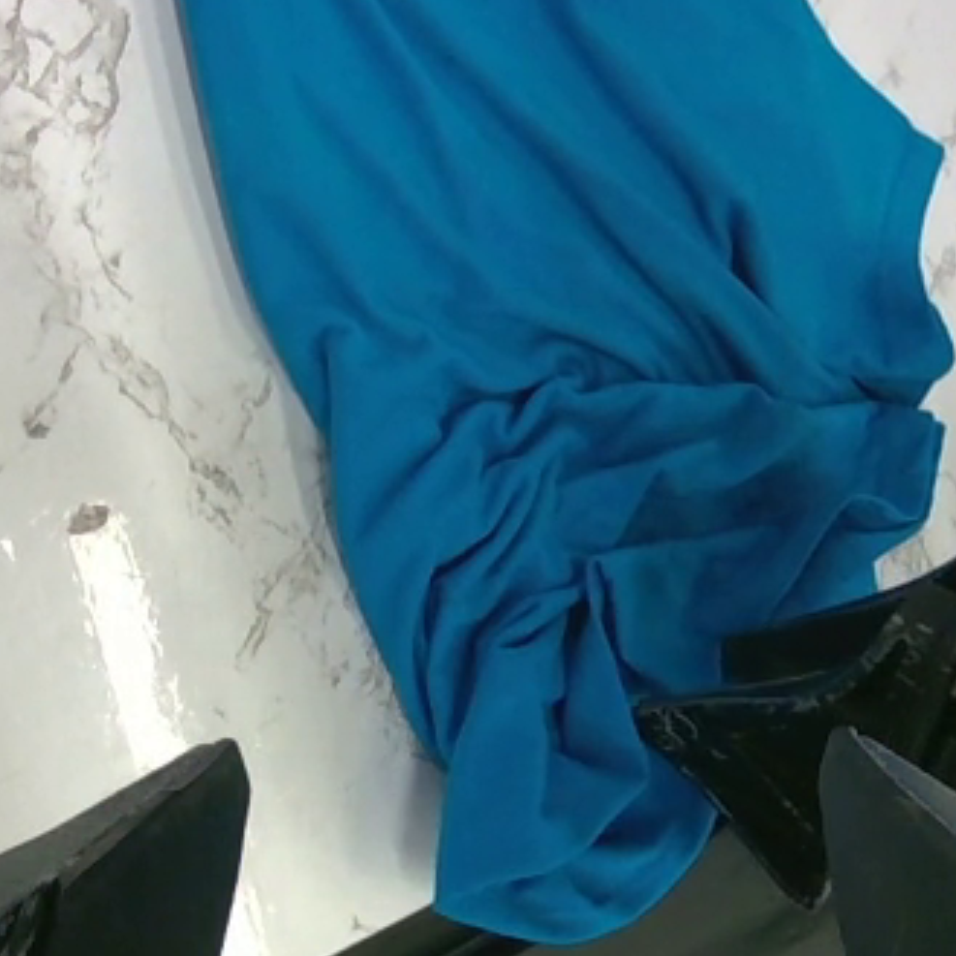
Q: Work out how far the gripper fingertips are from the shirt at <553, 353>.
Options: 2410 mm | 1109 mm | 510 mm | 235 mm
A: 235 mm
